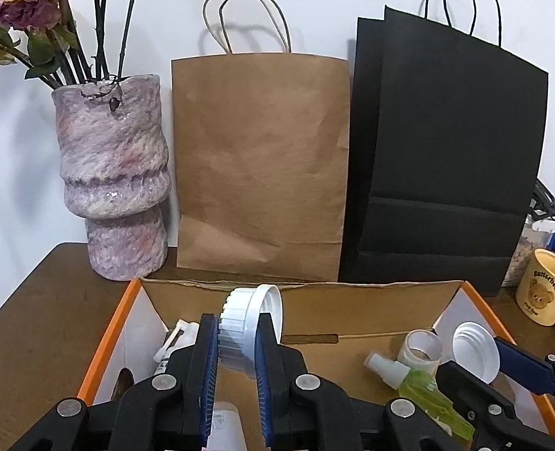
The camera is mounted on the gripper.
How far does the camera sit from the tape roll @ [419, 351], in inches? About 10.0 in
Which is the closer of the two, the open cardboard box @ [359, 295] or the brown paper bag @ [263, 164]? The open cardboard box
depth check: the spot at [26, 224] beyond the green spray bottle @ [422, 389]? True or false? True
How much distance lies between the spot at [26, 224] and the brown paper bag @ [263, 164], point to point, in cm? About 43.2 cm
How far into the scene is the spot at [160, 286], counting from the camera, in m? About 0.250 m
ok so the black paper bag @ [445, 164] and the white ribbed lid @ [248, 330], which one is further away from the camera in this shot The black paper bag
